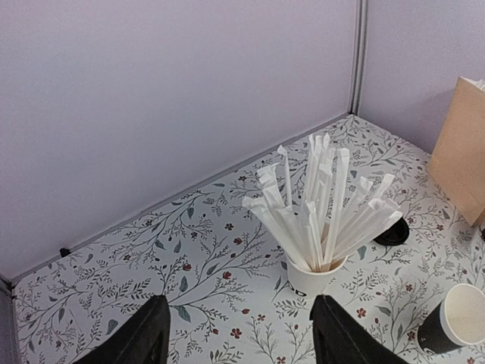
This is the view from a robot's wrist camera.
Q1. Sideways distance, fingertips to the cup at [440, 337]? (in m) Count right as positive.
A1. 0.257

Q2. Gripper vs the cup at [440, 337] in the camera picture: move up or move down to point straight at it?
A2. down

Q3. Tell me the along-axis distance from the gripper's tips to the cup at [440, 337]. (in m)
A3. 0.048

